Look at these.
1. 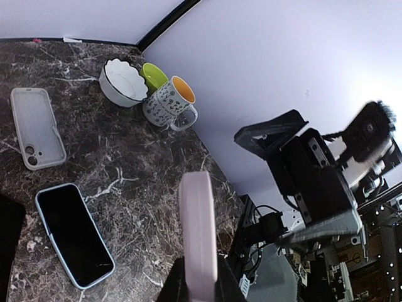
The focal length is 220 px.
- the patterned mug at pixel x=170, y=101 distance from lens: 51 cm
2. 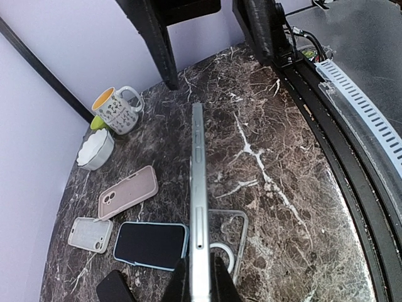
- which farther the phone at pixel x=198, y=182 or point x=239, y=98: point x=239, y=98
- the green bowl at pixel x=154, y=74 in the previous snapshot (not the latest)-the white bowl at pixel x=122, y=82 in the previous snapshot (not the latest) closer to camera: the white bowl
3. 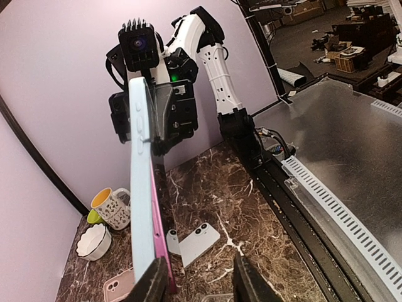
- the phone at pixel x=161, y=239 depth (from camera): 10 cm
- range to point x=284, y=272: 31 cm
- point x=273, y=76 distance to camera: 76 cm
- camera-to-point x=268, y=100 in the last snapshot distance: 83 cm
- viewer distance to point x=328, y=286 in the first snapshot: 251 cm
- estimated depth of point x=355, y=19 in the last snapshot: 237 cm
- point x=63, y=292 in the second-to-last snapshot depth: 36 cm
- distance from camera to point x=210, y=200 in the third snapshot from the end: 8 cm
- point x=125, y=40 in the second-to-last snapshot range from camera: 66 cm
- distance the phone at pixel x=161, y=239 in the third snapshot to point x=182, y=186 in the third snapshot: 58 cm
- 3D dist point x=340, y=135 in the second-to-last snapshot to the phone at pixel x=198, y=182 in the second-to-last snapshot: 29 cm
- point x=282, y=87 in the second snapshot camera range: 40 cm
